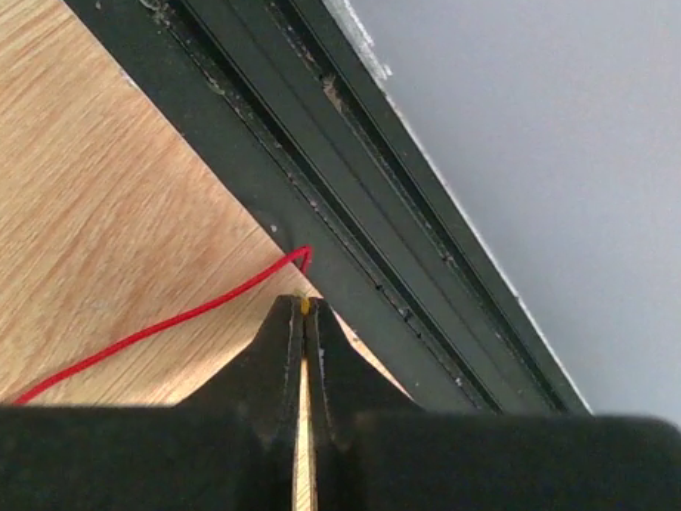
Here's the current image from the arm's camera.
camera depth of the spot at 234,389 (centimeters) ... 8.6
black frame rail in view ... yes
